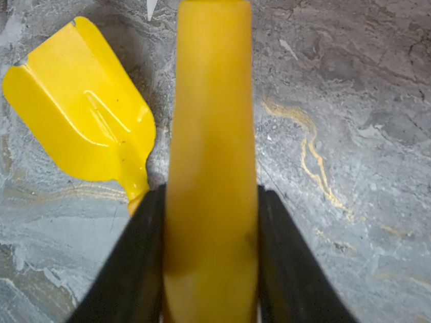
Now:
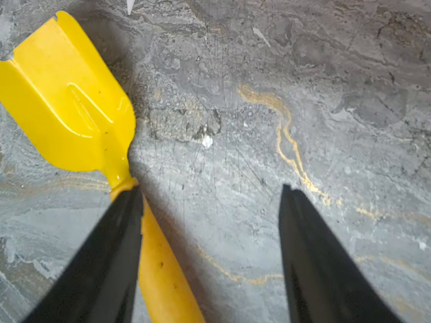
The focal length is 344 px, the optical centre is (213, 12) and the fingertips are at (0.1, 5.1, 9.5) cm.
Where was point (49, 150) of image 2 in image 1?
[63, 158]
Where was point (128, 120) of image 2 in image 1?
[148, 130]
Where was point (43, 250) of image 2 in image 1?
[55, 258]
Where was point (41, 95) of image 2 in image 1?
[55, 102]
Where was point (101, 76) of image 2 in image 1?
[119, 84]
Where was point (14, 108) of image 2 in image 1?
[26, 114]
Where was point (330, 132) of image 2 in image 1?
[357, 148]
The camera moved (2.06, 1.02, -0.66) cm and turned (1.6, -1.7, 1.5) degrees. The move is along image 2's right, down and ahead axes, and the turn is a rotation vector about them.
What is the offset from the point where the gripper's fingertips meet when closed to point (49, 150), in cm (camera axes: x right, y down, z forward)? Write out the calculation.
In image 1: (63, 158)
Lens distortion: small
With the camera's turn undone = (63, 158) rotated by (-1.6, 1.7, -1.5) degrees = (77, 171)
Disparity in x = 77 - 49 = 28 px
Pixels from centre = 77 - 213 = -136 px
Depth = (focal length * move right - pixels from centre * move ahead) / disparity = (344 * 2.06 - (-136) * (-0.66)) / 28 = (708.64 - 89.76) / 28 = 618.88 / 28 = 22.1 cm
Right of the camera ≈ -10.5 cm
Down from the camera ≈ 8.3 cm
Offset = (right, down, depth) - fingertips = (-10.5, 8.3, 22.1) - (0.1, 5.1, 9.5) = (-10.6, 3.2, 12.6) cm
Between the fingers? no
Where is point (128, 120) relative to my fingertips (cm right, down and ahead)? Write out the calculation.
In image 1: (148, 130)
Lens distortion: small
With the camera's turn undone = (148, 130) rotated by (-1.6, 1.7, -1.5) degrees = (161, 142)
Disparity in x = 161 - 128 = 33 px
Pixels from centre = 161 - 213 = -52 px
Depth = (focal length * move right - pixels from centre * move ahead) / disparity = (344 * 2.06 - (-52) * (-0.66)) / 33 = (708.64 - 34.32) / 33 = 674.32 / 33 = 20.4 cm
Right of the camera ≈ -5.1 cm
Down from the camera ≈ 6.0 cm
Offset = (right, down, depth) - fingertips = (-5.1, 6.0, 20.4) - (0.1, 5.1, 9.5) = (-5.2, 0.9, 10.9) cm
Between the fingers? no
